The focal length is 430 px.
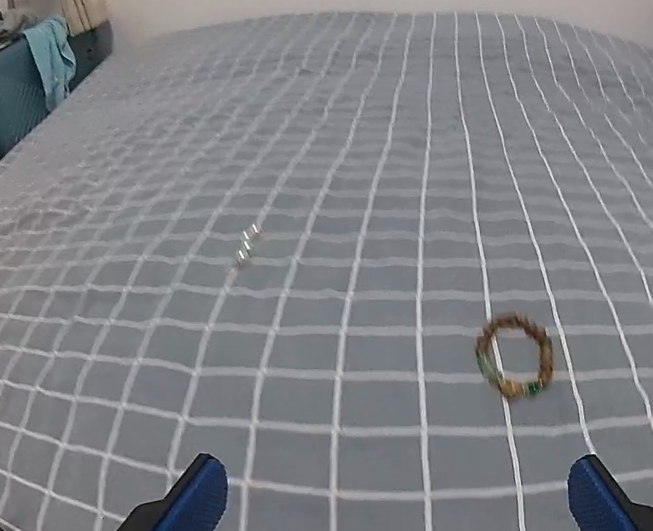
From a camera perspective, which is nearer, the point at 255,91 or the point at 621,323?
the point at 621,323

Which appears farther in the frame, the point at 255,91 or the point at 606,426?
the point at 255,91

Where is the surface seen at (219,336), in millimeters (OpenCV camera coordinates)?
(-76, 48, 299)

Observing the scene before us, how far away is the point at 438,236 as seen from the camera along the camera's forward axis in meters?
0.361

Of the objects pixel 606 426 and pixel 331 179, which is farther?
pixel 331 179

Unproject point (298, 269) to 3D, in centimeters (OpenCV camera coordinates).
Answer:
(-2.3, 0.3, 34.4)

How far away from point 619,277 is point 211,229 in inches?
14.49

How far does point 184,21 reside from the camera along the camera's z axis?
1.050 m

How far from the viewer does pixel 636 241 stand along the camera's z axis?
1.117 feet

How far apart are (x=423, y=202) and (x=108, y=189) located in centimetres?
41.0

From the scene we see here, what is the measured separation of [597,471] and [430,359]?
17.7cm

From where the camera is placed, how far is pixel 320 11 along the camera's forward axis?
0.992 meters

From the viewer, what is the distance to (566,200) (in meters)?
0.402

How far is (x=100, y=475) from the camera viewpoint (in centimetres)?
22.6

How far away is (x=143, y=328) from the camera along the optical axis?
31.4 centimetres

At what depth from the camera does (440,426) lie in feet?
0.734

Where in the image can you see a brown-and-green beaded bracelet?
(514, 357)

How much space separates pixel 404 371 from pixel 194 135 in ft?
1.677
